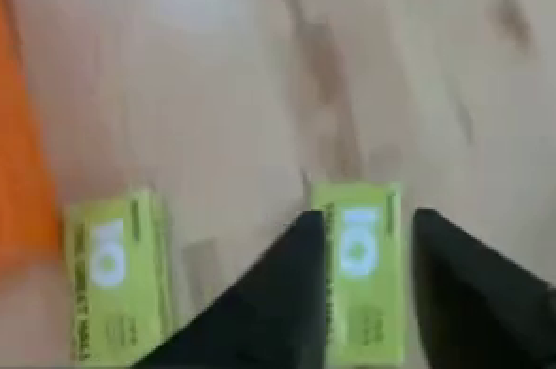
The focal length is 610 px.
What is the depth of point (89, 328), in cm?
17.8
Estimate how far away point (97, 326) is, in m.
0.178
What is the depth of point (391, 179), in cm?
19.7
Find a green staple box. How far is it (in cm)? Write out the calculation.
Location: (360, 208)
Opposite edges: (355, 184), (369, 366)
Span in the image = sqrt((369 - 355)^2 + (366 - 184)^2) = 183 px
Real span ≈ 5.4 cm
Depth = focal length * real span / span in the image = 610 * 5.4 / 183 = 18.0 cm
